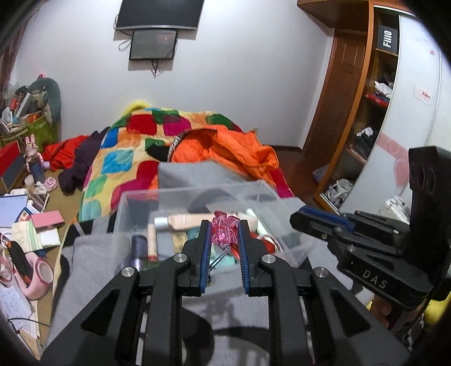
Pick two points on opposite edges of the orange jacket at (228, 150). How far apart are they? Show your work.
Actual size ≈ 35.5 cm
Edges: (182, 139), (278, 162)
Apparent size = √((278 - 182)² + (162 - 139)²) = 99 px
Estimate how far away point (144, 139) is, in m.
0.684
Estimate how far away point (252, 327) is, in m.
0.159
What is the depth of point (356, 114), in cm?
97.8
